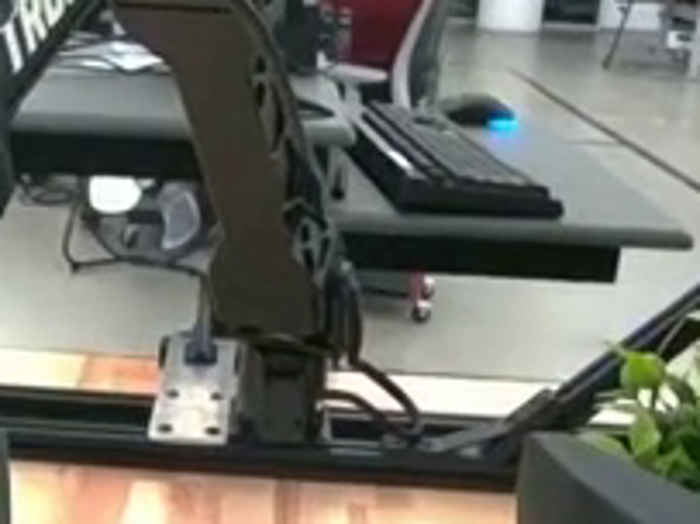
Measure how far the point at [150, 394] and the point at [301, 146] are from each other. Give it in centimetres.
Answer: 27.6 cm
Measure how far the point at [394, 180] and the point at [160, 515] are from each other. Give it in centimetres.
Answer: 54.1 cm
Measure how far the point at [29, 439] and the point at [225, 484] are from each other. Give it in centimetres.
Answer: 12.7 cm
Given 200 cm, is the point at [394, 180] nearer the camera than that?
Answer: yes
